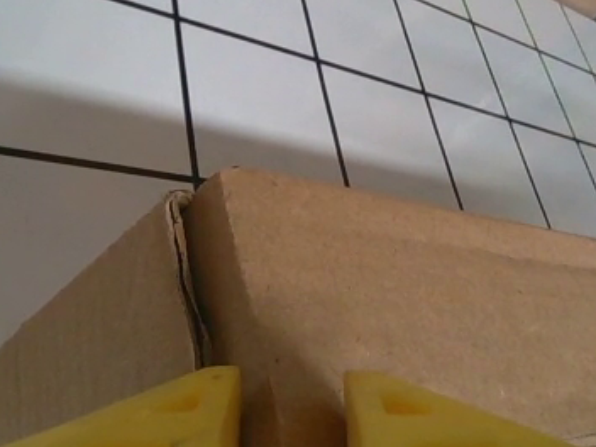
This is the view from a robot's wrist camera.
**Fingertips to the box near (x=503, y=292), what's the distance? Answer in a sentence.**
The distance separating the box near (x=503, y=292) from the fingertips is 6.0cm.

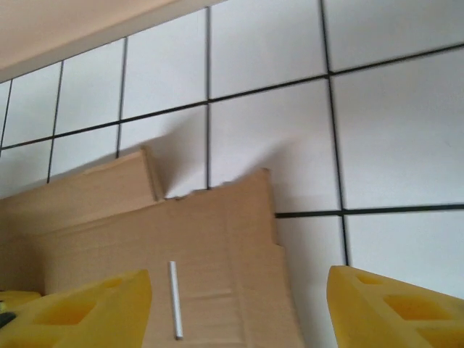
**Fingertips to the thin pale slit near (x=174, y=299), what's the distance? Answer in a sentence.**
The distance separating the thin pale slit near (x=174, y=299) from the fingertips is 15.3cm.

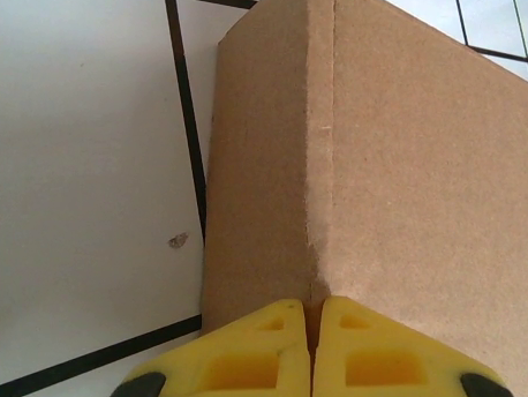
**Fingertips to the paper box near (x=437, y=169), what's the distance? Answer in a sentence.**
The distance separating the paper box near (x=437, y=169) from the fingertips is 6.1cm.

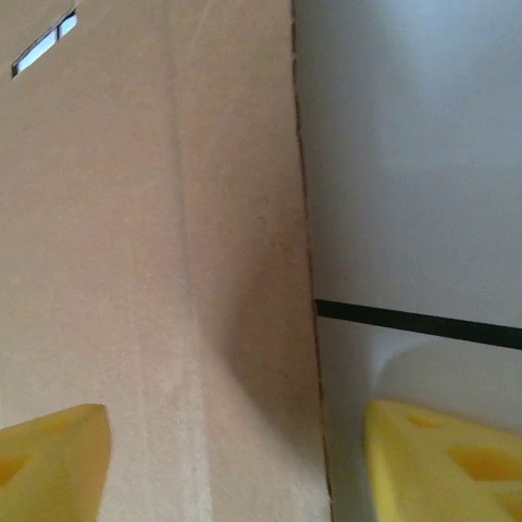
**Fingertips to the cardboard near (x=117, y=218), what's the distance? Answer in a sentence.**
The distance separating the cardboard near (x=117, y=218) from the fingertips is 8.5cm.

